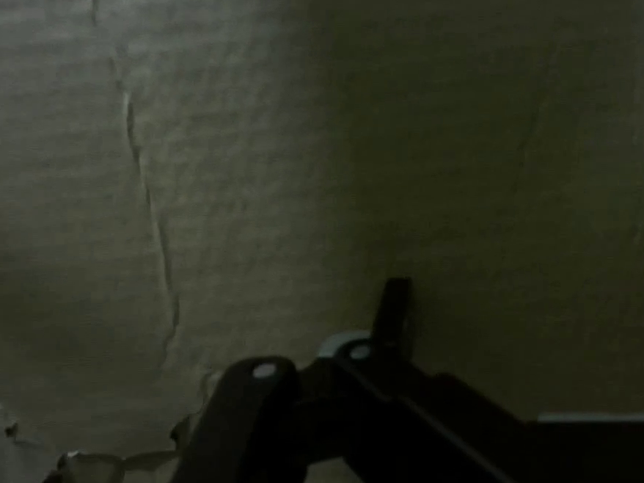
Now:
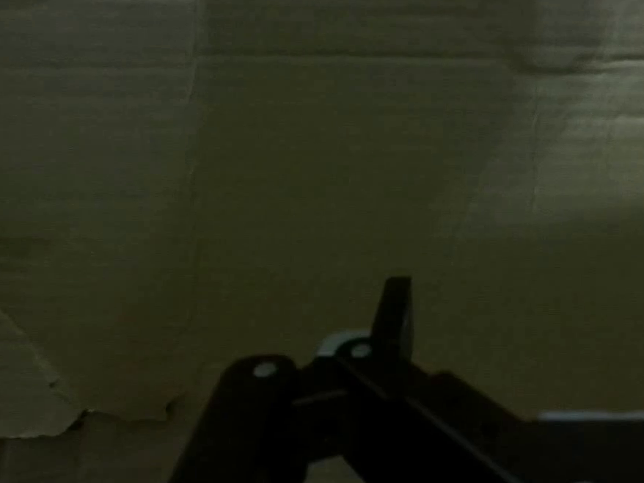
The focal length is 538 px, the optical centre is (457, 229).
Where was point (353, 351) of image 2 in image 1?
on the gripper
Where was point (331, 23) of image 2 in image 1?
out of view
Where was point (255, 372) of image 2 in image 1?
on the gripper
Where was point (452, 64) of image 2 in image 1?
out of view
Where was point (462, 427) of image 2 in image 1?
on the gripper
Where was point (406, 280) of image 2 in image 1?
on the gripper
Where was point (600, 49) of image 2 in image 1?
out of view
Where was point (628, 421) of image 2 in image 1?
on the gripper
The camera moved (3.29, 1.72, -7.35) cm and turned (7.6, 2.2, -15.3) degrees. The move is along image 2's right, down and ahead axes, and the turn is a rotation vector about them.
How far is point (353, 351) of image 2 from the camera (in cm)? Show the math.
Same point in image 1: it moves with the camera, so can't triangulate
Depth ≈ 11.5 cm
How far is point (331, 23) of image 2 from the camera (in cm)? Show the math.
Same point in image 1: out of view, so can't triangulate
Depth ≈ 22.8 cm
